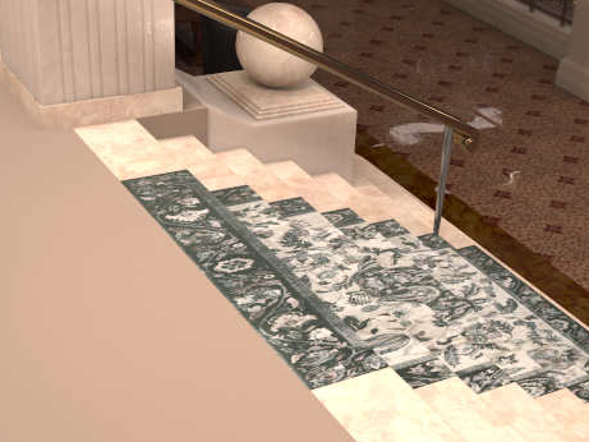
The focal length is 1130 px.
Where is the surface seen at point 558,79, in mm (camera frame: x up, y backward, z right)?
(1192, -9448, 2234)

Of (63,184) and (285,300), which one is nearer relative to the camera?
(285,300)

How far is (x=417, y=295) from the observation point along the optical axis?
523 centimetres

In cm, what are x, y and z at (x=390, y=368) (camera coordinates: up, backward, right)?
(-53, -403, 35)

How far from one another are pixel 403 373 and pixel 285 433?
725mm

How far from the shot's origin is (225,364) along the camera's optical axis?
4015 mm

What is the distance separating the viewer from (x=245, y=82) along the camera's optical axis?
6769 mm

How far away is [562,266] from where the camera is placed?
672cm

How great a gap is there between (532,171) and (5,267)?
442 cm

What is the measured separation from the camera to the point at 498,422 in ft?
13.1

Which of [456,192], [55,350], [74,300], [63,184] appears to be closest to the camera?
[55,350]

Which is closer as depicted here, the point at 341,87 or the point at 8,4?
the point at 8,4

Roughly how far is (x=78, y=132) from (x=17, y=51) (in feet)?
1.81

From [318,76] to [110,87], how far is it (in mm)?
3766

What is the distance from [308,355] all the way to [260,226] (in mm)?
1266

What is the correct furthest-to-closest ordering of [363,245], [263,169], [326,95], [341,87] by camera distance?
[341,87]
[326,95]
[263,169]
[363,245]

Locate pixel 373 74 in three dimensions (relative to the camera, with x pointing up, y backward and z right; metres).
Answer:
(1.22, -9.48, 0.67)

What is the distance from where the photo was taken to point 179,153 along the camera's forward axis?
5.91 metres

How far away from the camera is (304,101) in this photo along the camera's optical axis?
21.5ft

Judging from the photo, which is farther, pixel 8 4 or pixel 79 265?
pixel 8 4

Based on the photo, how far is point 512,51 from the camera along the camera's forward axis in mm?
10196

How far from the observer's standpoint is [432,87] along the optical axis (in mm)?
9288

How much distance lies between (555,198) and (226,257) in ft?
11.6
